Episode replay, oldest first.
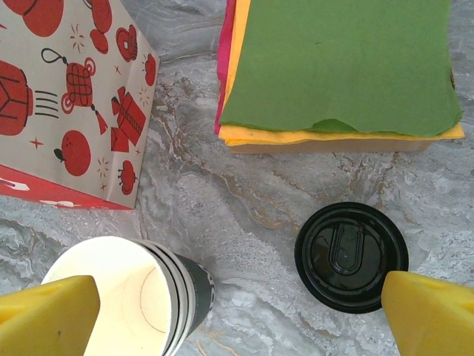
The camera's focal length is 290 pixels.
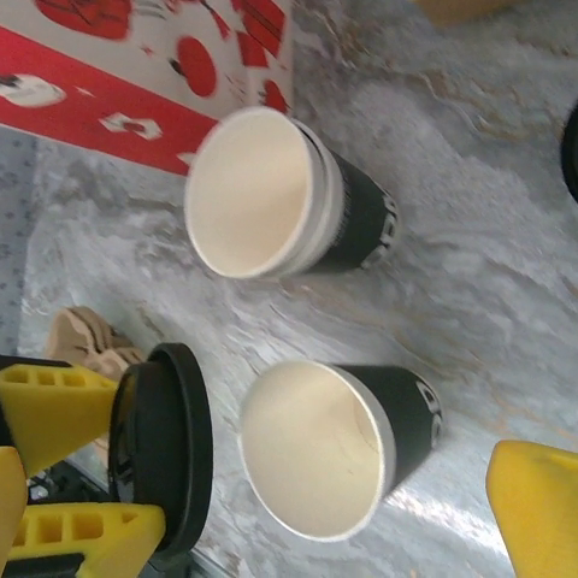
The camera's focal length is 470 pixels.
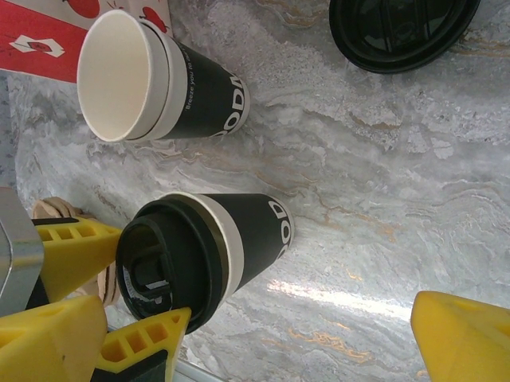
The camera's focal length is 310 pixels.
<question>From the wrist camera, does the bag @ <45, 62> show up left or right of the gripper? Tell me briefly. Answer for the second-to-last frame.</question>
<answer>From what I can see, left.</answer>
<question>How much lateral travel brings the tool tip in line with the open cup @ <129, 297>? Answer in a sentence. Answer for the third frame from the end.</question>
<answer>That's 9.3 cm left.</answer>
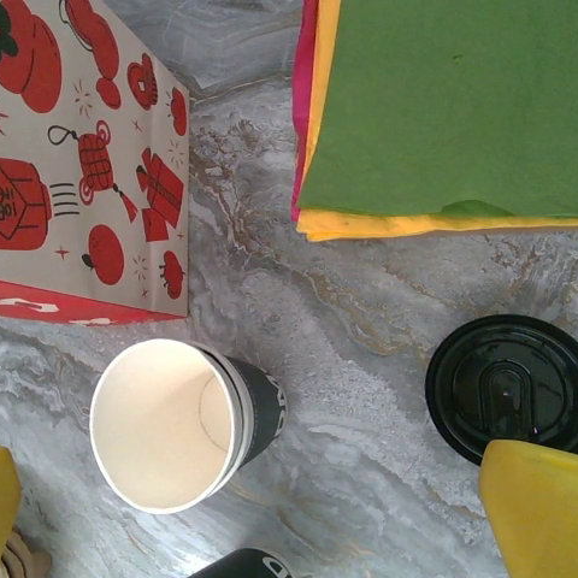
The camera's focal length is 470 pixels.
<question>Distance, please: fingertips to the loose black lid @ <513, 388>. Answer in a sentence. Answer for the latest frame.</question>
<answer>It's 24.6 cm.</answer>
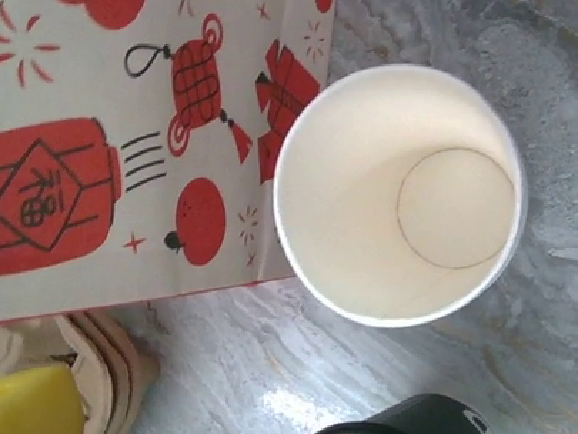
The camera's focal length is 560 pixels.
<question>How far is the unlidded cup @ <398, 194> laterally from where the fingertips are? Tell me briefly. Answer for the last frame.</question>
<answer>2.5 cm right, approximately.</answer>
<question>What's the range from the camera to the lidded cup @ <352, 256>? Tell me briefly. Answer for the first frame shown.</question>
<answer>Somewhere near 25.5 cm.</answer>
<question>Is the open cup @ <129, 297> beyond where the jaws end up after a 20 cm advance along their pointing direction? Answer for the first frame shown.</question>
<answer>No.</answer>
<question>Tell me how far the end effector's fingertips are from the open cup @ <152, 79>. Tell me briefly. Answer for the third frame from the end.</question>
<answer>Something like 15.8 cm.</answer>
